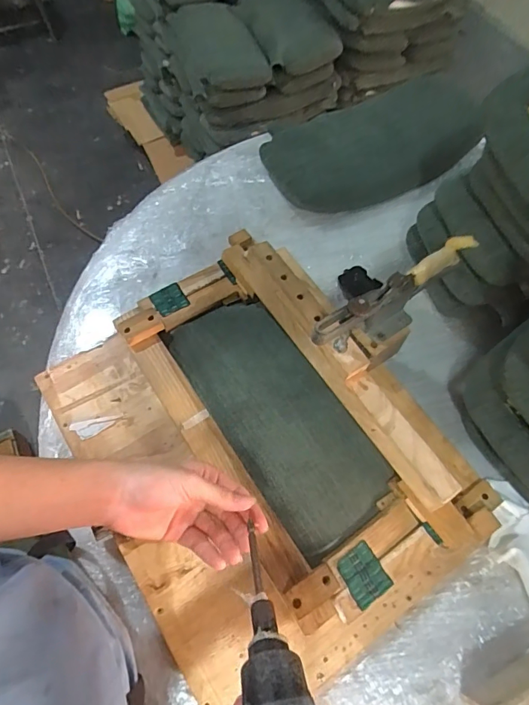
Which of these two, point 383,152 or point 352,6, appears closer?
point 383,152

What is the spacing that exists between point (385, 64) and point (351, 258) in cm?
93.8

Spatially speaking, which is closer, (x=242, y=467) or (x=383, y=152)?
(x=242, y=467)

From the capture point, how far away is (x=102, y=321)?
0.737 meters

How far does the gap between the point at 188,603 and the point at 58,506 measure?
0.240 meters

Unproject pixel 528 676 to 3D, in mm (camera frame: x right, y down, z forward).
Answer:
(280, 343, 471)

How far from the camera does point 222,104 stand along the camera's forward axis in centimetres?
128.4

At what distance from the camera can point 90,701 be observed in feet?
1.048

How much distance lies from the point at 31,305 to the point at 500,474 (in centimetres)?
169.7

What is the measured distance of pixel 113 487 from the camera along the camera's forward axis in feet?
1.306

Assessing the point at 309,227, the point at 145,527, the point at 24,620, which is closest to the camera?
the point at 24,620

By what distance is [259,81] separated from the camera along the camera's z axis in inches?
49.58

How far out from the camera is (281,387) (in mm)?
592

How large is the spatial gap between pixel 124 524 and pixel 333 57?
1356mm

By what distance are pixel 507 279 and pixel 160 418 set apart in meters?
0.513

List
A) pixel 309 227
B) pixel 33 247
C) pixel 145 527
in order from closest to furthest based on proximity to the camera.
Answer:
pixel 145 527
pixel 309 227
pixel 33 247

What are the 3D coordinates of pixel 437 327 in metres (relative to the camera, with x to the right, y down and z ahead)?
(0.277, -0.040, 0.714)

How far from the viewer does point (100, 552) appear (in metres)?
0.579

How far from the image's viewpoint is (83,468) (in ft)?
1.290

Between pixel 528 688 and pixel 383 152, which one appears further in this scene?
pixel 383 152

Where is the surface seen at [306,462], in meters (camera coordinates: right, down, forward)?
(0.052, 0.137, 0.551)

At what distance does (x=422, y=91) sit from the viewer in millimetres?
826

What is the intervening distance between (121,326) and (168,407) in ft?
0.447
